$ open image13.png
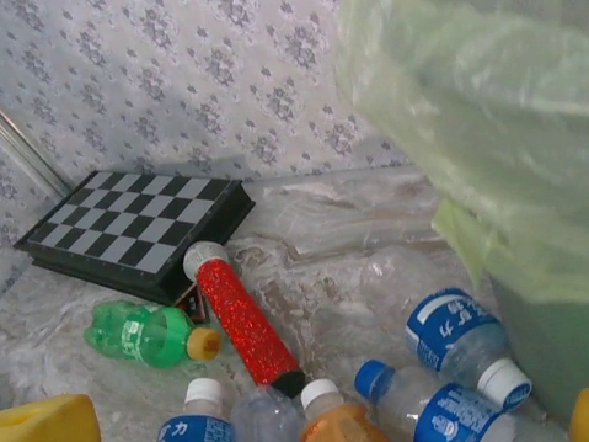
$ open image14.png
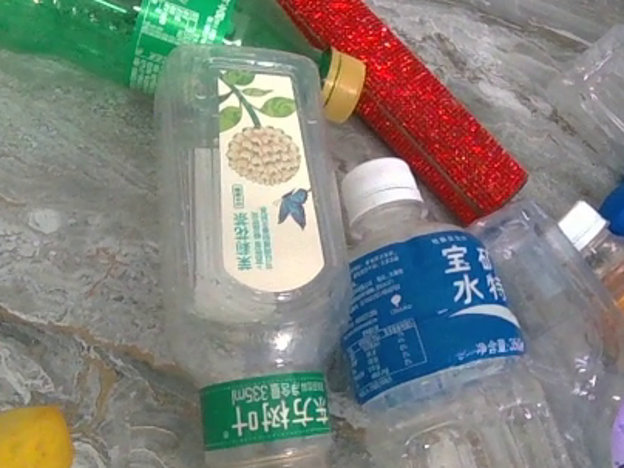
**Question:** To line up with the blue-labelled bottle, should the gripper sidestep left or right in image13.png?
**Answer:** right

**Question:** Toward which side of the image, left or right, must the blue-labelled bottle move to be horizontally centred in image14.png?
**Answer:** left

